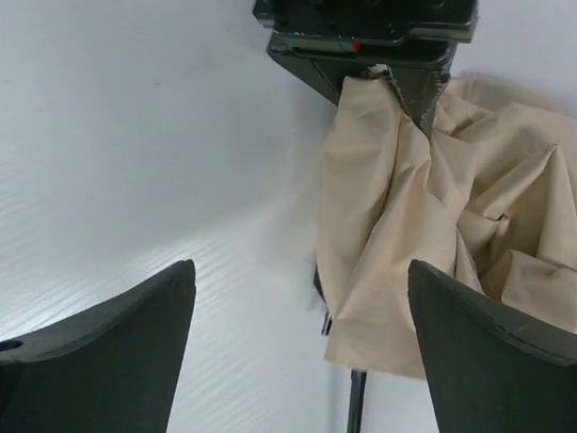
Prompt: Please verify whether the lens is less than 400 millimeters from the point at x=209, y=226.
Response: yes

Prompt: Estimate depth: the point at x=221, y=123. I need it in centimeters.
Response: 22.9 centimeters

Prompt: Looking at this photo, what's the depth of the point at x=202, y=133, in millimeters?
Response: 227 millimeters

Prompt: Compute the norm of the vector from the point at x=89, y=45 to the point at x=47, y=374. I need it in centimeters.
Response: 18.1 centimeters

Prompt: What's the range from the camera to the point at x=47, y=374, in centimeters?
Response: 6.5 centimeters

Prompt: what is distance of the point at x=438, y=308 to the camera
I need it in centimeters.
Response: 12.0 centimeters

